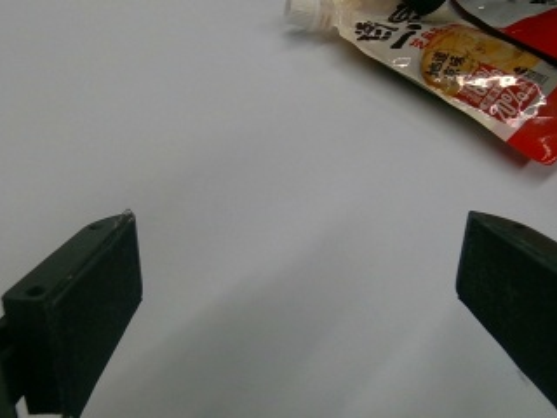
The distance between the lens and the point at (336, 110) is 0.200 metres.
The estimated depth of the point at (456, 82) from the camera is 0.195 metres.
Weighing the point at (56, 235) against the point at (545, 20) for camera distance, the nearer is the point at (56, 235).
